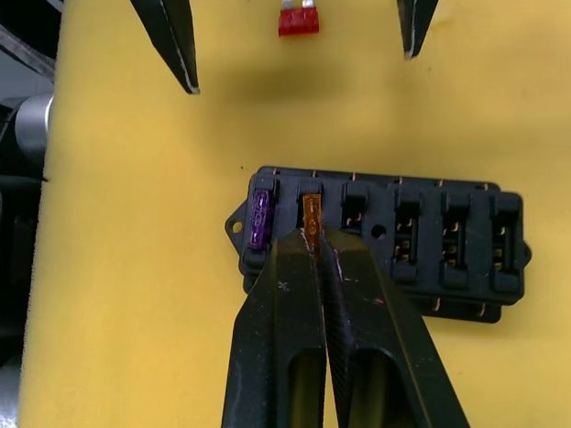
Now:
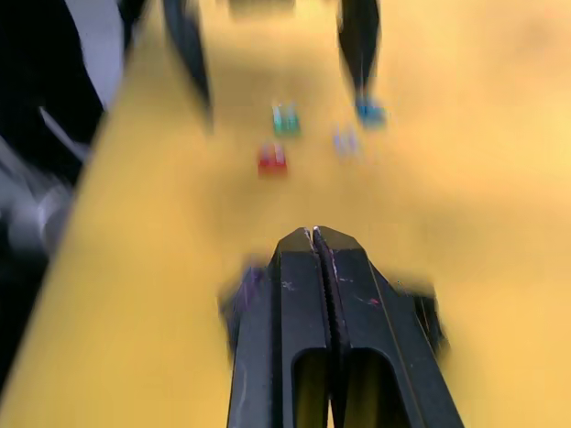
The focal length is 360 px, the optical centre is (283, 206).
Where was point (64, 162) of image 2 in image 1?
hidden
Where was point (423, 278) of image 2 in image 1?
[504, 173]
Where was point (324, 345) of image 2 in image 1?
on the gripper
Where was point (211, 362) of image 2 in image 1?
[231, 290]
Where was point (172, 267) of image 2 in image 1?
[174, 178]
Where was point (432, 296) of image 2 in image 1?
[517, 208]
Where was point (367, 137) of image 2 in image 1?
out of view
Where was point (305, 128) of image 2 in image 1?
out of view
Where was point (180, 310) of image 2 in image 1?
[189, 230]
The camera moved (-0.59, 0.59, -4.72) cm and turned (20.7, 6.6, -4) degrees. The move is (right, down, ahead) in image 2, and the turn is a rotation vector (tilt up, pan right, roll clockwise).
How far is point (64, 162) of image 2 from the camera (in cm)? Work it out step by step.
In image 1: hidden, so can't triangulate
Estimated depth ≈ 86.7 cm
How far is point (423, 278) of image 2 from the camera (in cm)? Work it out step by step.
In image 1: (504, 173)
Lens distortion: small
Without the rotation = (504, 173) rotated by (-20.7, -6.6, 4) degrees = (455, 318)
Parallax in y = 318 - 278 = 40 px
Pixels from centre = 318 - 206 = 112 px
Depth = (focal length · move down - pixels from centre · move ahead) / parallax = (360 · 0.59 - 112 · (-4.72)) / 40 = (212.4 - (-528.64)) / 40 = 741.04 / 40 = 18.5 cm
